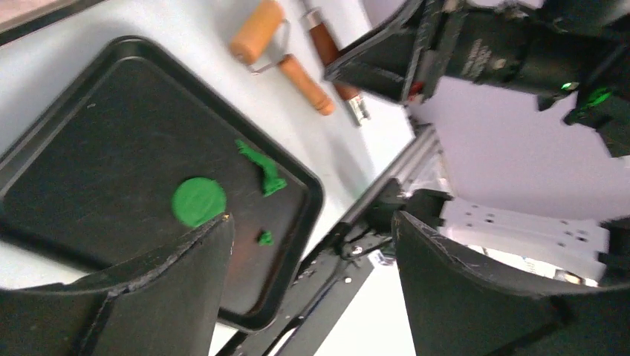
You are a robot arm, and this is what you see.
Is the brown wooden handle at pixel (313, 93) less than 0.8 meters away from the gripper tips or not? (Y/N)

Y

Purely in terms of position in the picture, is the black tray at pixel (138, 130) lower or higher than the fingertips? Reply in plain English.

The black tray at pixel (138, 130) is higher in the picture.

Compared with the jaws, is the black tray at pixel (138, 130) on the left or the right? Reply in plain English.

Hmm, left.

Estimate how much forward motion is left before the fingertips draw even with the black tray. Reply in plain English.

Estimated 0.189 meters.

